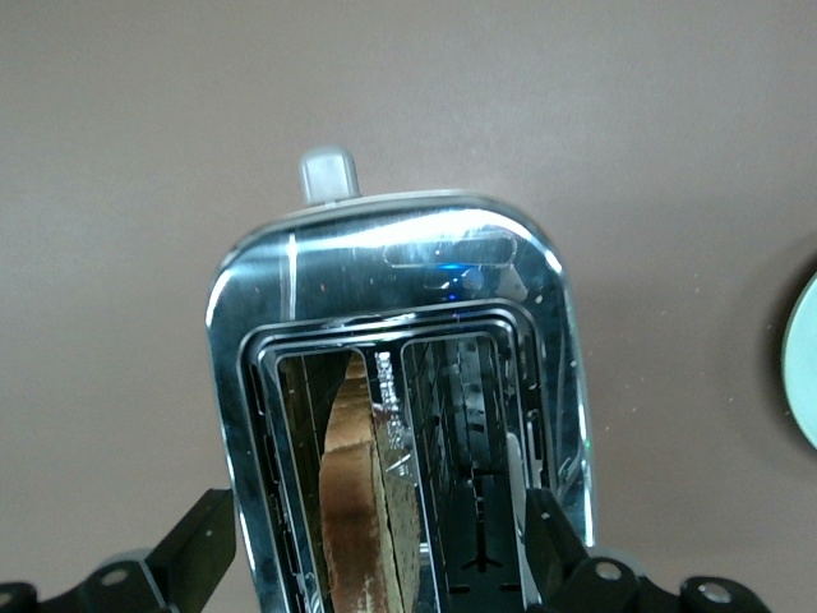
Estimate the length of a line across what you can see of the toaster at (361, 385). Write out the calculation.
True size ≈ 14.8 cm
Opposite edges: (217, 400), (582, 363)
Size in the image = √((582 − 217)² + (400 − 363)²) = 367 px
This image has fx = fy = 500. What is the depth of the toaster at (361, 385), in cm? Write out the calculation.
Depth = focal length × true size ÷ size in the image = 500 × 14.8 ÷ 367 = 20.2 cm
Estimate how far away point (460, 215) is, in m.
0.183
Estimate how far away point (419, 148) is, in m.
0.355
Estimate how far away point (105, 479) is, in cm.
42.7
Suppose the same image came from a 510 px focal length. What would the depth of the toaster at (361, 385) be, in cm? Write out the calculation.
Depth = focal length × true size ÷ size in the image = 510 × 14.8 ÷ 367 = 20.6 cm
